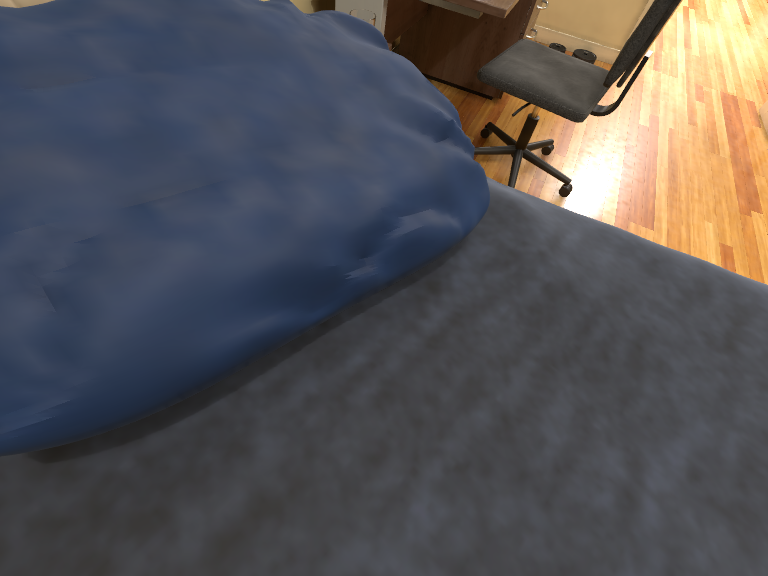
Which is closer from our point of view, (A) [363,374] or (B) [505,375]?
(A) [363,374]

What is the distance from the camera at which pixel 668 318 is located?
643mm

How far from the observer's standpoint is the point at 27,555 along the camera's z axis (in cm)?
32.4

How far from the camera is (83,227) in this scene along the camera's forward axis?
309 millimetres

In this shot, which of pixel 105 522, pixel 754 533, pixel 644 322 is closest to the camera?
pixel 105 522

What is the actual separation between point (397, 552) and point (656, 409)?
394mm

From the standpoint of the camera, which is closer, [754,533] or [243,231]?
[243,231]

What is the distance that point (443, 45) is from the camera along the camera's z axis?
2.234m

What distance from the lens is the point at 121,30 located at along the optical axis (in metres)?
0.397

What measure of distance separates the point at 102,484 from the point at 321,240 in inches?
11.54

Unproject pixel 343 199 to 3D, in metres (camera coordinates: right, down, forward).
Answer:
(-0.042, -0.091, 0.420)

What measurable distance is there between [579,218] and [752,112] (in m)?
2.975

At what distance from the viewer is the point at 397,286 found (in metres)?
0.579

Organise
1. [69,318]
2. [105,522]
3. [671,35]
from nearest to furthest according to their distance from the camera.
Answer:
1. [69,318]
2. [105,522]
3. [671,35]

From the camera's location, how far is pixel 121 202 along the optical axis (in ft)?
1.073

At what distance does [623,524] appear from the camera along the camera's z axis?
17.25 inches

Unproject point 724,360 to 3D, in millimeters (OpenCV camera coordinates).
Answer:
(507, 108, 609)

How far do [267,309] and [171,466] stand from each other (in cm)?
17.5

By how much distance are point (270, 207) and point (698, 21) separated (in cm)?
505.2

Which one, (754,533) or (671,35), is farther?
(671,35)

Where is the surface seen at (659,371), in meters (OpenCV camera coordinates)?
(0.392, 0.119, 0.581)

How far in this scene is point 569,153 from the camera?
211.0 cm

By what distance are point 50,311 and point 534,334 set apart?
539 mm
